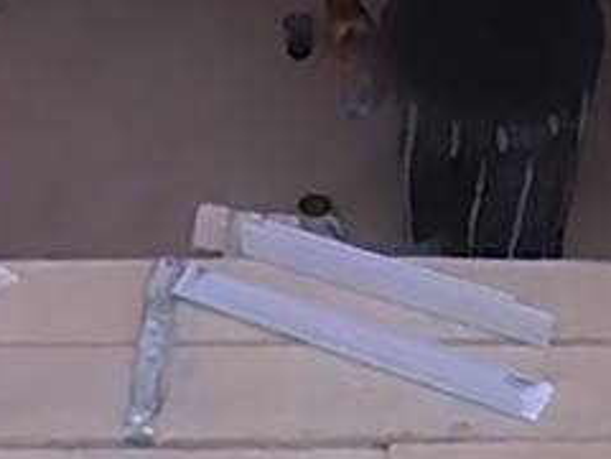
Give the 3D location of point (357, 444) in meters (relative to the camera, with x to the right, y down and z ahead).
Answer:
(0.048, 0.198, 1.310)

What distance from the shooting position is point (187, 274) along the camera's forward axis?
1.419 metres

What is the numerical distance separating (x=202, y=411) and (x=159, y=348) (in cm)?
8.0

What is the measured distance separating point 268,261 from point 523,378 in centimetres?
28.5

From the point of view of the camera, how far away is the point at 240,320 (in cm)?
138.5

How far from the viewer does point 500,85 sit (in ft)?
7.437

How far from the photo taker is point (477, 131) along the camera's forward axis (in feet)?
7.677

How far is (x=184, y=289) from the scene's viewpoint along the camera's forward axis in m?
1.403

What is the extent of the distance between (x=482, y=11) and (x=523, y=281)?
2.923 ft

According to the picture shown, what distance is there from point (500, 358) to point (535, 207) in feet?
3.593

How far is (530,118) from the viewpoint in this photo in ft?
7.567

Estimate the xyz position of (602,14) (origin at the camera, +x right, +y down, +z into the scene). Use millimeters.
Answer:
(449, -325, 2178)

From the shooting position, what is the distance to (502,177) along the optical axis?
7.779 feet

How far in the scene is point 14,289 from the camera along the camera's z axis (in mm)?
1433

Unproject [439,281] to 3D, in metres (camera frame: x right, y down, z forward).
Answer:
(0.131, 0.051, 1.395)

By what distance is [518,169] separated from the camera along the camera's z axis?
236.2 centimetres
